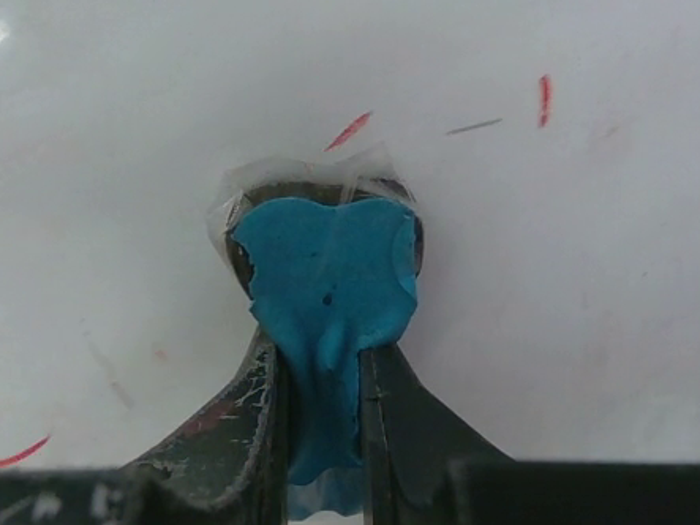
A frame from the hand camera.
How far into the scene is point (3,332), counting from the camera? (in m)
0.133 m

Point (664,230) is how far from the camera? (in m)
0.148 m

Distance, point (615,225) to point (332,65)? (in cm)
7.0 cm

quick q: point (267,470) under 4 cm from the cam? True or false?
false

